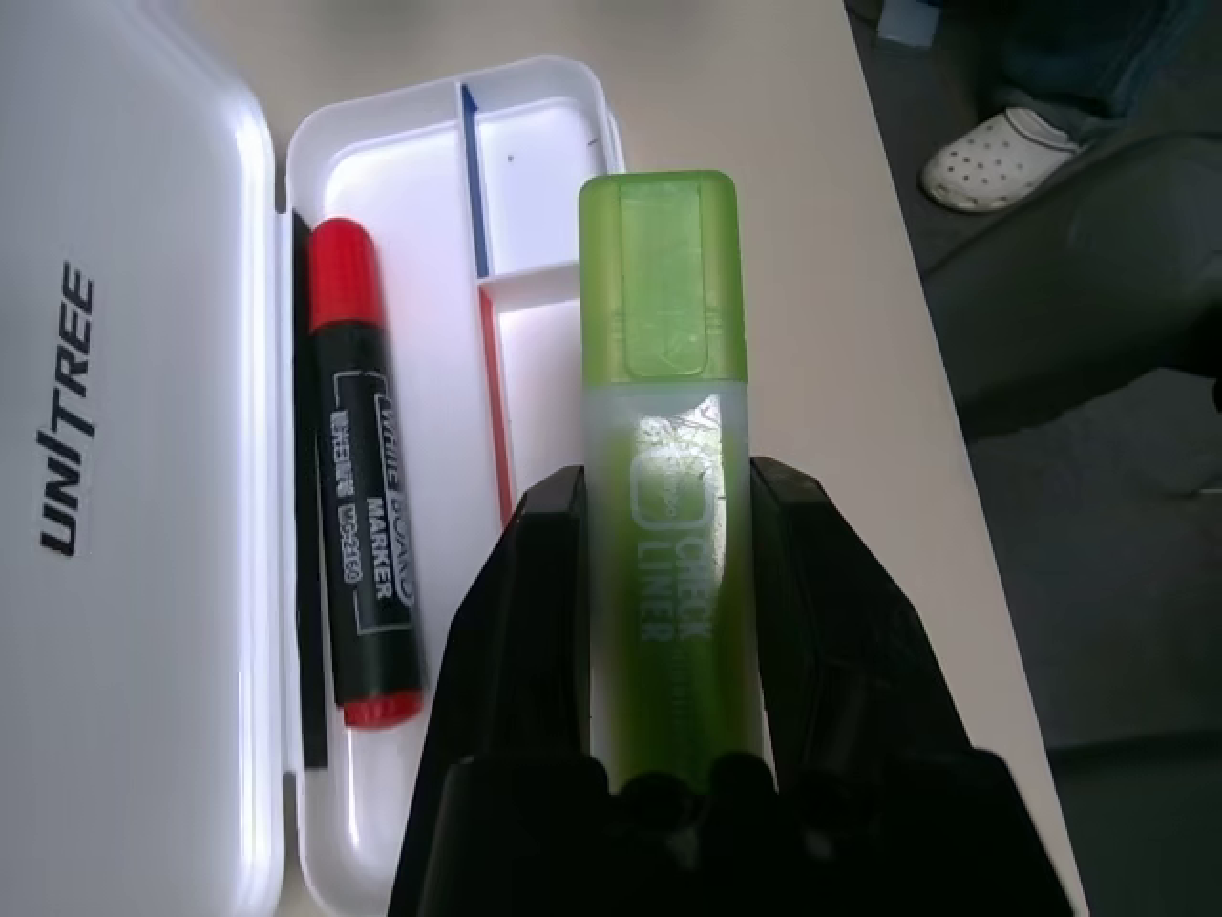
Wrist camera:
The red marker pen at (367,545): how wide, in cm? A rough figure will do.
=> Around 2 centimeters across.
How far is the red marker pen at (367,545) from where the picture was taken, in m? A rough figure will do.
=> Somewhere near 0.16 meters.
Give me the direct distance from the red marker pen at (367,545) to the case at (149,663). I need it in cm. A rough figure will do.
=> Roughly 5 centimeters in a straight line.
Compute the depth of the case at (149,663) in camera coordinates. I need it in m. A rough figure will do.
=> That's 0.14 meters.
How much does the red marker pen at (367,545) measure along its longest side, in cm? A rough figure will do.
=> Roughly 12 centimeters at its longest.
